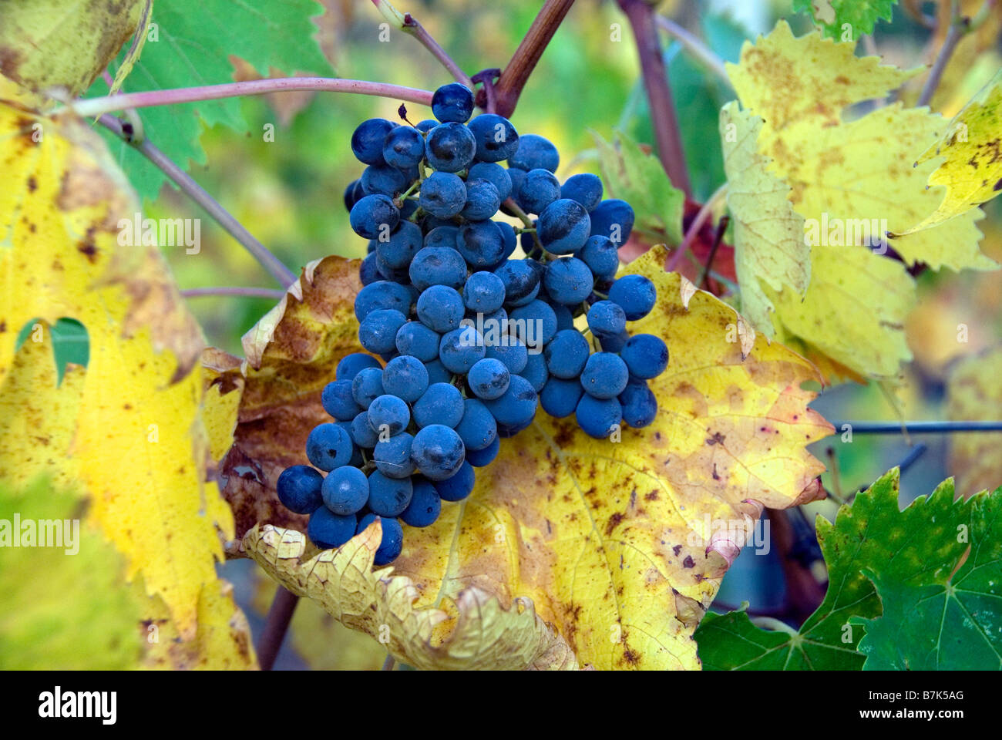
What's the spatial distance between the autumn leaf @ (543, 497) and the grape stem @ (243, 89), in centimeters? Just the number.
15.0
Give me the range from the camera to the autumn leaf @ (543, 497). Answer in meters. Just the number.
0.372
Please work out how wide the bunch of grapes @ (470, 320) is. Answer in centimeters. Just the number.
9.2
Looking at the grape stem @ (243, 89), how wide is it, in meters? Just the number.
0.004
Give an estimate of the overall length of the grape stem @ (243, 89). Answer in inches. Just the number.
4.3
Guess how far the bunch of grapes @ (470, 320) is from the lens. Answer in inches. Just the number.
13.9
